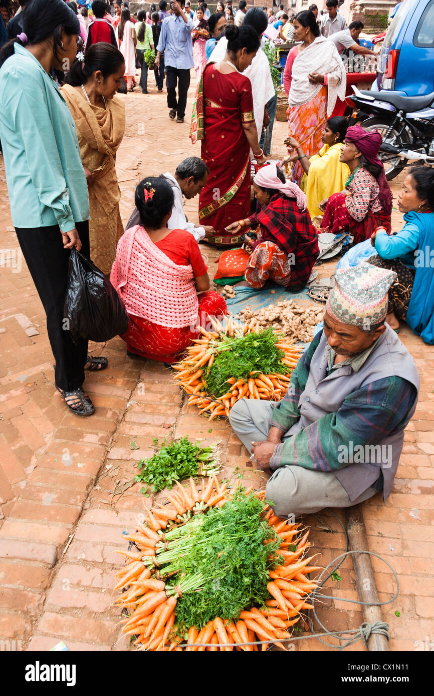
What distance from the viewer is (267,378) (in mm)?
2842

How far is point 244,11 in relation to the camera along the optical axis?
33.5 feet

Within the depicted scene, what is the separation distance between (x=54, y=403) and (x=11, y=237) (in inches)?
107

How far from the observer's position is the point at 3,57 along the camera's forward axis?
2.18 m

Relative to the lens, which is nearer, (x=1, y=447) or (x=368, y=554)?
(x=368, y=554)

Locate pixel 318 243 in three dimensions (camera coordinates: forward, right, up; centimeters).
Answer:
(460, 100, 102)

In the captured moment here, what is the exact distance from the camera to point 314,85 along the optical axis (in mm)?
5523

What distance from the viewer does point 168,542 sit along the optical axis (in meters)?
1.91

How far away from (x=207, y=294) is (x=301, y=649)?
7.34 ft

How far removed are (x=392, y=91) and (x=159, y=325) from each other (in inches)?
228

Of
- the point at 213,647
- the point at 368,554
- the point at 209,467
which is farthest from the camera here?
the point at 209,467

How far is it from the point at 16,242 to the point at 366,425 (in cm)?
419

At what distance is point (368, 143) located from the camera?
161 inches

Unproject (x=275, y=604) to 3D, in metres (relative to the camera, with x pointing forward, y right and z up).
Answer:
(1.72, 0.21, -0.94)

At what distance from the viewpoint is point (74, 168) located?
2459mm

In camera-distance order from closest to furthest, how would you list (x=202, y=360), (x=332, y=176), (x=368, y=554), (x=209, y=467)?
(x=368, y=554) → (x=209, y=467) → (x=202, y=360) → (x=332, y=176)

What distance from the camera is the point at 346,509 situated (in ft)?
7.40

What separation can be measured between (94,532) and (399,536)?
1.40m

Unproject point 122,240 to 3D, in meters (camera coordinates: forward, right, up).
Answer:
(3.01, -0.60, 0.69)

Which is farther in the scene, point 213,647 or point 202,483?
point 202,483

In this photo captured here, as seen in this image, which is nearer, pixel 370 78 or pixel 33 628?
pixel 33 628

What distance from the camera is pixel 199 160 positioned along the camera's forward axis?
362 cm

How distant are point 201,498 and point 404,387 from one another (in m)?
0.99
